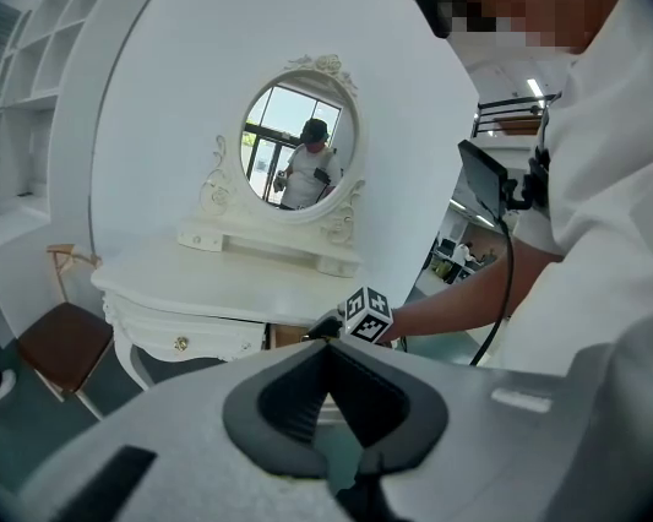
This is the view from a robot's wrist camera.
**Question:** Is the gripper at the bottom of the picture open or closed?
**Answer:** The gripper is open, with a gap between its two dark jaws.

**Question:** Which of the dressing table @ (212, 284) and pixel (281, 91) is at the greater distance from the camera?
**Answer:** Pixel (281, 91), it's more distant.

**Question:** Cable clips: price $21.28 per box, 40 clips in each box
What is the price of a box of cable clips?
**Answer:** $21.28 per box

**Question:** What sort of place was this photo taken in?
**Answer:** Indoors, in a large room with white walls

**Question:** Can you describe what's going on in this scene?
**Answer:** A person in a white shirt is standing beside an ornate white dressing table, with one arm reaching towards its front and a black-and-white patterned cube near the hand. An oval mirror on the table reflects a person in a dark cap and a bright window. A wooden chair with a brown seat is on the left, and a dark gripper is in the foreground.

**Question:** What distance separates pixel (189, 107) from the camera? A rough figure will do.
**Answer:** Maybe 18 in.

